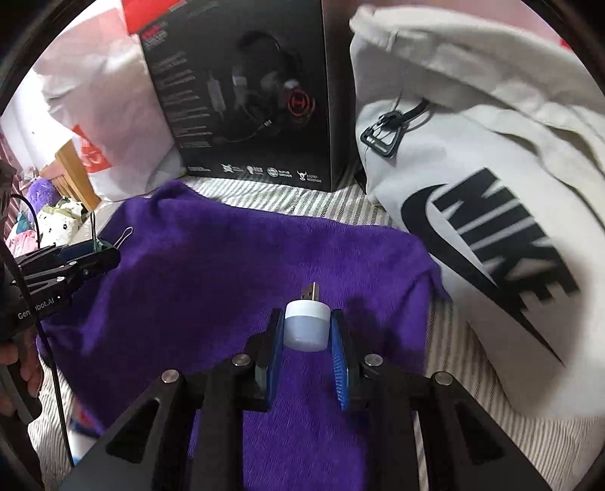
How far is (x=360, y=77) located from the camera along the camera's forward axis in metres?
0.133

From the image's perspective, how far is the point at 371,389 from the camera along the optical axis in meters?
0.064

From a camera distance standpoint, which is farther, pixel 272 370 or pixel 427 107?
pixel 427 107

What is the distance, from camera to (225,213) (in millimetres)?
182

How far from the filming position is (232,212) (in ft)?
0.589

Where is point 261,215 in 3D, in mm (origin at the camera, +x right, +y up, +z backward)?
(-35, 31, -172)

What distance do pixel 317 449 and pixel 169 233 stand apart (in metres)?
0.231

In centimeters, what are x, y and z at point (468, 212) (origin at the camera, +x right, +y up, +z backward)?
(8.7, 2.5, -10.3)

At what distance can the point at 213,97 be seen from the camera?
7.00 inches

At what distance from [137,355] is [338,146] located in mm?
263

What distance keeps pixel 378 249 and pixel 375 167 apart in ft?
0.239

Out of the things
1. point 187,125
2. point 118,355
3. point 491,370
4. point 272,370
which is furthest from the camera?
point 187,125

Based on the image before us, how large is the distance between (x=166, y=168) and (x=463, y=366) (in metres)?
0.401

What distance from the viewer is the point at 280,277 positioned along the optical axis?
0.569 feet

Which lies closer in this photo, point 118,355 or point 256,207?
point 118,355

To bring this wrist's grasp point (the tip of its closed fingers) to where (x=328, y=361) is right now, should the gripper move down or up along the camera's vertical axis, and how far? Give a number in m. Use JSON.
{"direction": "down", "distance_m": 0.029}

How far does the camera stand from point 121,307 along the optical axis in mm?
169

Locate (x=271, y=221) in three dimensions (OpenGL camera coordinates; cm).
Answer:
(-2.7, 2.7, -17.0)

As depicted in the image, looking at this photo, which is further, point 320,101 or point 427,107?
point 320,101

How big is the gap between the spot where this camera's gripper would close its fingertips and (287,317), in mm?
22

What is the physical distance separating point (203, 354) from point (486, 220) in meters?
0.194

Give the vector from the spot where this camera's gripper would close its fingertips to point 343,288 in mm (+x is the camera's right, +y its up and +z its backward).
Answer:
(24, 15, -32)

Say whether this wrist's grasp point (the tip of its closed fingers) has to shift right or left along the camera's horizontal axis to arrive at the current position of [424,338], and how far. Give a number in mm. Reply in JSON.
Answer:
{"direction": "right", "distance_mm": 62}

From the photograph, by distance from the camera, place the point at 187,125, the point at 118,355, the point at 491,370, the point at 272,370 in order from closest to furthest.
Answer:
1. the point at 272,370
2. the point at 491,370
3. the point at 118,355
4. the point at 187,125

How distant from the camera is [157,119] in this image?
0.214 metres

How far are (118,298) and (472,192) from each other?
29.8 cm

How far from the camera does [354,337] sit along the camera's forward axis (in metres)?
0.091
